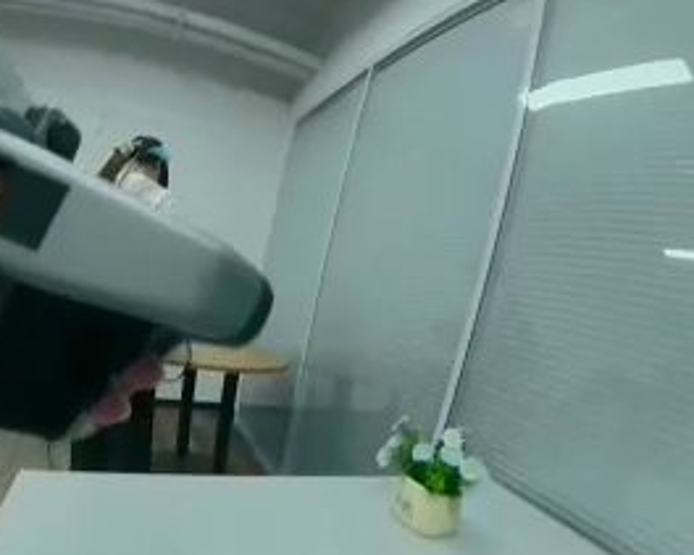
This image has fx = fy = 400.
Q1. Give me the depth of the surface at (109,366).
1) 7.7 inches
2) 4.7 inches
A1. 2)

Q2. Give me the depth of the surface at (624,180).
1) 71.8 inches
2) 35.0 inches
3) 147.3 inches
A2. 2)

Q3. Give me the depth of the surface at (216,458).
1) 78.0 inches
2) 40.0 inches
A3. 1)

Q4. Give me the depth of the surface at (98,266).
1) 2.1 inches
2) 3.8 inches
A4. 2)

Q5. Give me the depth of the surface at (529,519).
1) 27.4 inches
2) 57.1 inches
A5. 1)

